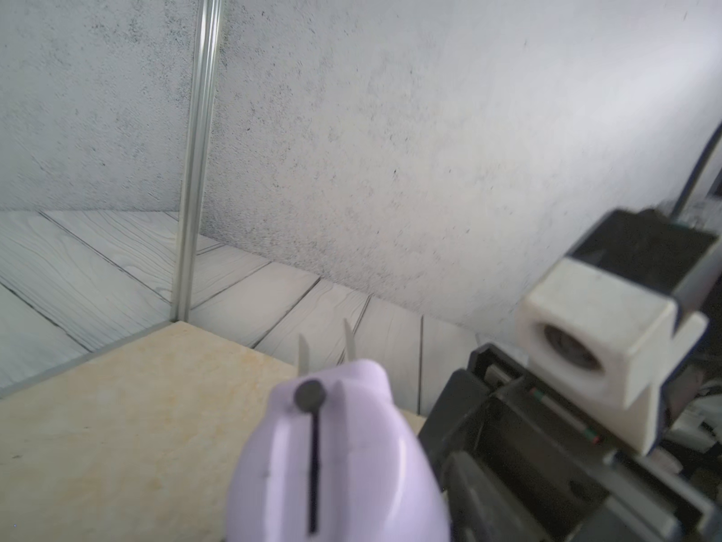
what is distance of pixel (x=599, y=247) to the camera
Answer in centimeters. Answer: Approximately 8.6 centimeters.
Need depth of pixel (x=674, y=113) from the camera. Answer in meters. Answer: About 0.553 meters from the camera.
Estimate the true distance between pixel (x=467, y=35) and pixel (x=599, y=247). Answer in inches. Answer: Somewhere around 26.0 inches.
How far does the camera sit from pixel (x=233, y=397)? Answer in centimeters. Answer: Its depth is about 56.7 centimeters.
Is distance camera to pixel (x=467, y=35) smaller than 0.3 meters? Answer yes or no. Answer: no
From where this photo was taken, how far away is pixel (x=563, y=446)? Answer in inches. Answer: I'd say 4.6 inches.
